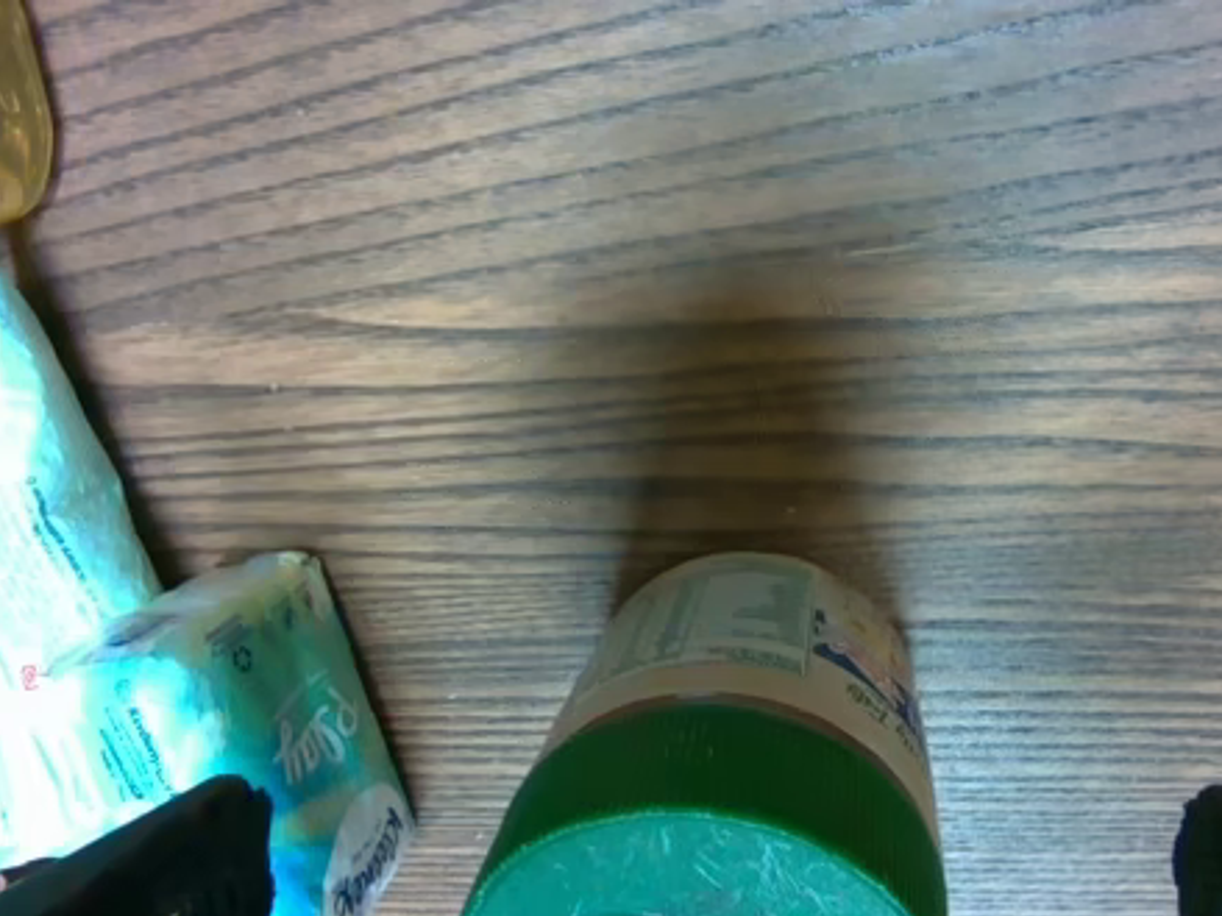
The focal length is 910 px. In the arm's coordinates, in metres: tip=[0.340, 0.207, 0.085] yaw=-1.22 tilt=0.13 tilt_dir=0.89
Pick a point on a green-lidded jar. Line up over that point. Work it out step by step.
Green-lidded jar: pixel (713, 872)
Going straight down, the gripper lands at: (752, 761)
Gap right in the picture ≈ -0.003 m
Gap up in the picture ≈ -0.008 m
Picture right, in the arm's axes = (cos(yaw), sin(yaw)) = (cos(-1.22), sin(-1.22)) = (0.344, -0.939)
Picture up, in the arm's axes = (-sin(yaw), cos(yaw)) = (0.939, 0.344)
Move = gap right · picture right + gap up · picture up = -0.003 · (0.344, -0.939) + (-0.008) · (0.939, 0.344) = (-0.009, 0.000) m
Target = tip + move = (0.340, 0.207) + (-0.009, 0.000) = (0.331, 0.207) m
Distance to move = √((-0.009)² + 0.000²) = 0.009 m
Lined up before the move (within 0.02 m)? 0.009 < 0.02, so yes
